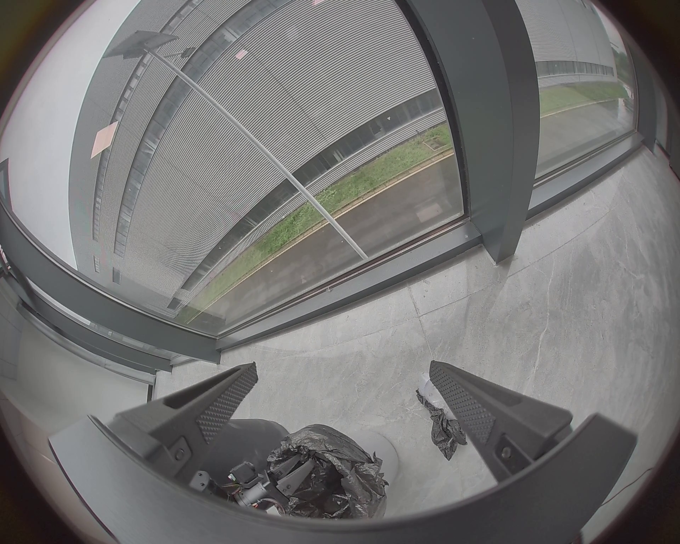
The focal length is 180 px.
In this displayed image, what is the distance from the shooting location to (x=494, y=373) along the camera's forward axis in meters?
0.32

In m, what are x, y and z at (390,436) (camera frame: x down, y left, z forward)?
(0.429, -0.135, 0.376)

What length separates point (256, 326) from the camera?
82.8 centimetres

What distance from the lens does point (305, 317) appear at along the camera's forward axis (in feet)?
2.29

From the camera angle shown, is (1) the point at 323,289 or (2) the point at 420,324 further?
(1) the point at 323,289

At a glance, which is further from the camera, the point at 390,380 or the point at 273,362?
the point at 273,362

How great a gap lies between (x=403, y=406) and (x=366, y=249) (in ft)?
1.50

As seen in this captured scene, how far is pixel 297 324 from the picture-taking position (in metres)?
0.74

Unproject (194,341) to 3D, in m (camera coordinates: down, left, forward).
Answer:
(0.375, 0.800, 0.820)

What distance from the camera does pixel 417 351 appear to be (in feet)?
1.47

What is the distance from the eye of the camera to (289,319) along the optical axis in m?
0.72

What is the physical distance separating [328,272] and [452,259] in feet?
1.30

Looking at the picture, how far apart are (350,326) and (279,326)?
1.117 ft

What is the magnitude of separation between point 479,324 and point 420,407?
0.26 metres

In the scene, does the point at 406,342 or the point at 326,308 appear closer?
the point at 406,342

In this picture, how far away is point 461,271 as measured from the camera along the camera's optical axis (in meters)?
0.46

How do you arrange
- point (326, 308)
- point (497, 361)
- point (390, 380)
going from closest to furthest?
point (497, 361) → point (390, 380) → point (326, 308)

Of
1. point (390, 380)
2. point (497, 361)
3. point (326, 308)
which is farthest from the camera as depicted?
point (326, 308)

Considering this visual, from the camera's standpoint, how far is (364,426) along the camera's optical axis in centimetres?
42.1

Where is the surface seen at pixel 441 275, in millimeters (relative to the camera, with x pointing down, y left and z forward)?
(5, -295, 490)

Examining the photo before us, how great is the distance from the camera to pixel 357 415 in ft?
1.47

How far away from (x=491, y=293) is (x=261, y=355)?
0.93 metres

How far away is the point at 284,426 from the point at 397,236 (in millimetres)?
781
